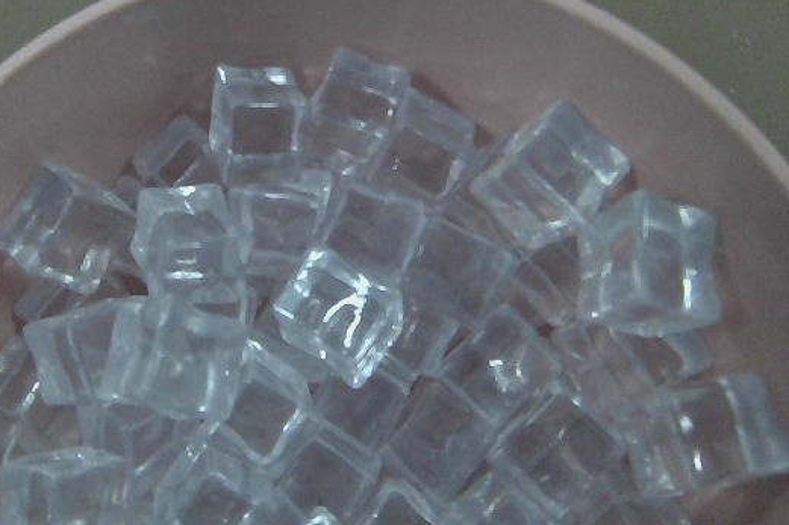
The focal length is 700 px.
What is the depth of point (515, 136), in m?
0.165
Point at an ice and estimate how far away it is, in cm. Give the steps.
Location: (64, 229)
Opposite edges: (35, 274), (96, 182)
Size in pixels = √((96 − 35)² + (274 − 182)²) = 110 px
Physical size ≈ 2.6 cm
Depth = focal length × physical size / size in pixels = 700 × 2.6 / 110 = 16.5 cm
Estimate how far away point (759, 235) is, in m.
0.134
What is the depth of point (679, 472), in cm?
14.3
